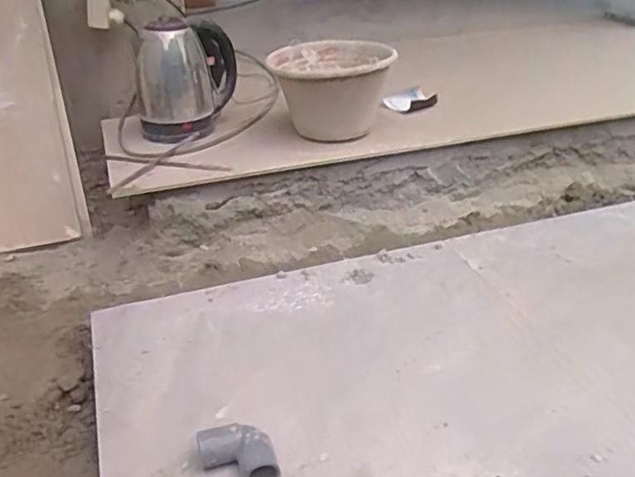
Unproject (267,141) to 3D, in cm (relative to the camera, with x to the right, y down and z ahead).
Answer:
(-10.2, -19.7, 129.3)

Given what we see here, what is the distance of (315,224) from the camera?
1.22 m

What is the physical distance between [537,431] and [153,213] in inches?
27.76

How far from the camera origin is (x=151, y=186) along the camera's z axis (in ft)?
3.67

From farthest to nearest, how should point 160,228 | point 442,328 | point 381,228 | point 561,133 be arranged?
1. point 561,133
2. point 381,228
3. point 160,228
4. point 442,328

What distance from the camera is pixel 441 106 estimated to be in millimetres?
1453

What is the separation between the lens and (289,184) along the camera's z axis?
1.19 metres

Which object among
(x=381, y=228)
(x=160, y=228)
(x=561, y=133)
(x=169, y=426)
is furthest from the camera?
(x=561, y=133)

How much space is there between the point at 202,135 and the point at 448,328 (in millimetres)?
683

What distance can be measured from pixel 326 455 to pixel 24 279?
2.255 feet

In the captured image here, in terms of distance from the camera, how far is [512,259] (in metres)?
1.06

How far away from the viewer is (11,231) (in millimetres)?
1189

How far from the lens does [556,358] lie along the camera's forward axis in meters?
0.86

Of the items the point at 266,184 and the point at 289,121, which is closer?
the point at 266,184

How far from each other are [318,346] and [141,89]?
0.70 meters

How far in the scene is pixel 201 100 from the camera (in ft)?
4.39

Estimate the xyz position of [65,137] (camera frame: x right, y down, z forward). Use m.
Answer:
(-0.480, -0.192, 1.211)

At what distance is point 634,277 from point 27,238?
1.07 metres

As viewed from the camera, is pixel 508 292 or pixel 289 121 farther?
pixel 289 121

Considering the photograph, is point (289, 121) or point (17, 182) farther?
point (289, 121)

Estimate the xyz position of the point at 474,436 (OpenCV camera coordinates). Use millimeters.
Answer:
(181, 228, 732)

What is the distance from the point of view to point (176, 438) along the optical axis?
2.397ft

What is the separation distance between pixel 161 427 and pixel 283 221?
1.764 feet
